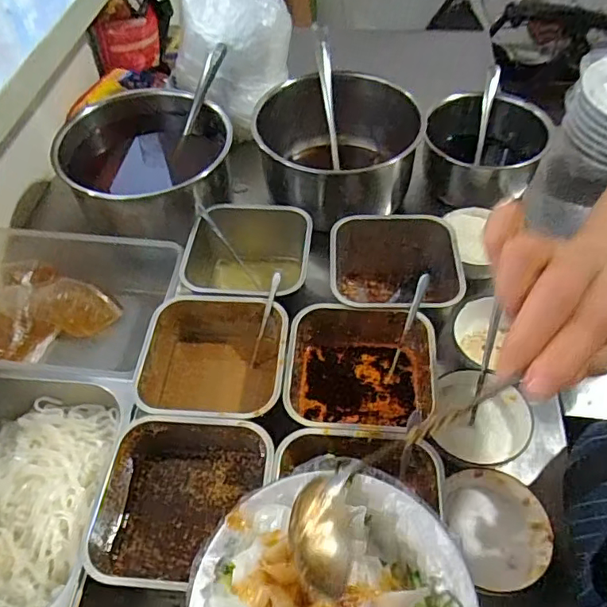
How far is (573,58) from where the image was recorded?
1.949 metres

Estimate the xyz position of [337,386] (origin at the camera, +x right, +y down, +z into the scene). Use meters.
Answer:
(0.040, 0.098, 0.634)

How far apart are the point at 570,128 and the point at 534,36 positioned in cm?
137.4

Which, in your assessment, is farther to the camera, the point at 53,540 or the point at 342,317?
the point at 342,317

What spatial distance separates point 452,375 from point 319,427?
19.1cm

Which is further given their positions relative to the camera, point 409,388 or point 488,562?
point 409,388

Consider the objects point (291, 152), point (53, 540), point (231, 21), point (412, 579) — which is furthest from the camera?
point (291, 152)

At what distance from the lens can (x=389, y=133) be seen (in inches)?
37.69

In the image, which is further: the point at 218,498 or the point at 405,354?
the point at 405,354

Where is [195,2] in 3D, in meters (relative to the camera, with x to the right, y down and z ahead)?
(-0.169, -0.473, 0.859)

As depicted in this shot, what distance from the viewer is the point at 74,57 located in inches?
40.02

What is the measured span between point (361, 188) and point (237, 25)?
0.328 meters

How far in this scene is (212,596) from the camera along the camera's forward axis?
14.46 inches

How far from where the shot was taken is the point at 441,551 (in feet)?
1.252

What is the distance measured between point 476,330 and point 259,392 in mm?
296

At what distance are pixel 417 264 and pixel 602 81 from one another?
0.445m

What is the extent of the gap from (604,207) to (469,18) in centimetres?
230.7

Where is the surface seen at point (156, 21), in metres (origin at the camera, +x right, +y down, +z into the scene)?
(-0.297, -0.570, 1.104)

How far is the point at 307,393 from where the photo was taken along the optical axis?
2.063ft

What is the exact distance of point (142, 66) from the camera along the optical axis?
1.140 metres

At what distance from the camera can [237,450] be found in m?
0.573

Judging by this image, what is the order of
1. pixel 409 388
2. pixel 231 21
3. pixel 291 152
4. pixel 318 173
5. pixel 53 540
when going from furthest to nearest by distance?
pixel 291 152 > pixel 231 21 > pixel 318 173 > pixel 409 388 > pixel 53 540

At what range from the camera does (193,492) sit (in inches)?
21.62
